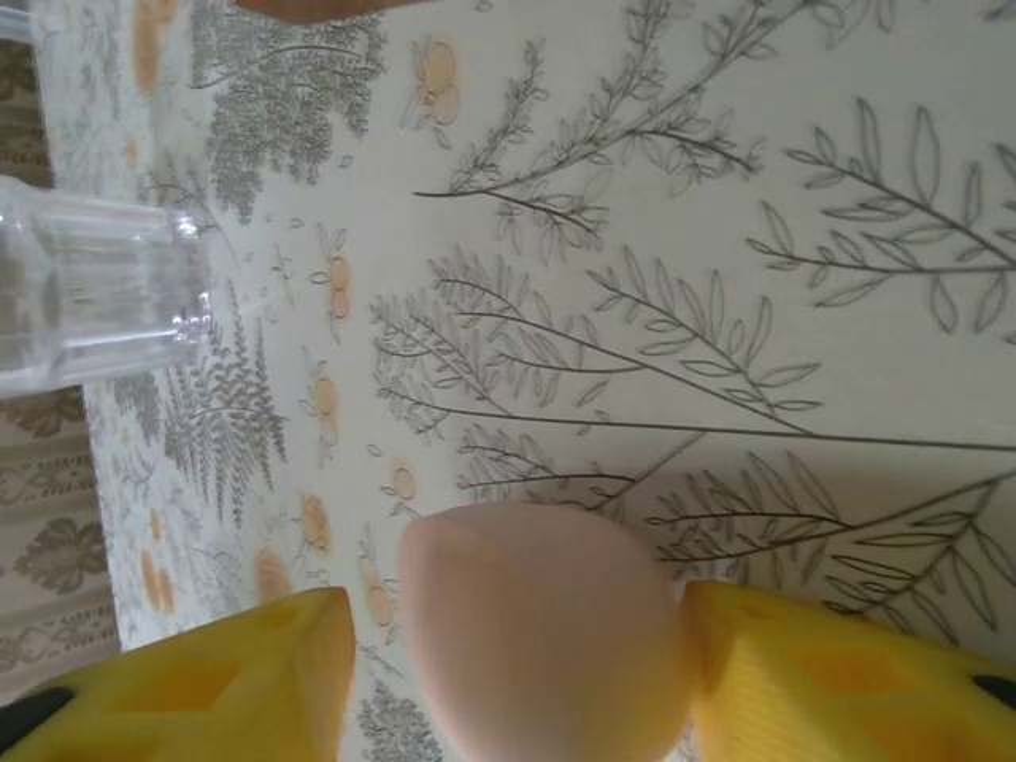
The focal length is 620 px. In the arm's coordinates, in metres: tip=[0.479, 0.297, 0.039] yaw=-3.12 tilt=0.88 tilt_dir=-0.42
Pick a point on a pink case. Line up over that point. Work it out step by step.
Pink case: at (540, 637)
Where the gripper would land: (520, 616)
Gap right in the picture: about 0.005 m
Gap up in the picture: about -0.001 m
Picture right, in the arm's axes = (cos(yaw), sin(yaw)) = (cos(-3.12), sin(-3.12)) = (-1.000, -0.022)
Picture up, in the arm's axes = (-sin(yaw), cos(yaw)) = (0.022, -1.000)
Move = gap right * picture right + gap up * picture up = 0.005 * (-1.000, -0.022) + (-0.001) * (0.022, -1.000) = (-0.005, 0.001) m
New position = tip + move = (0.479, 0.297) + (-0.005, 0.001) = (0.474, 0.298) m
Distance to move = sqrt((-0.005)^2 + 0.001^2) = 0.005 m
Lined up before the move (within 0.02 m)? 0.005 < 0.02, so yes
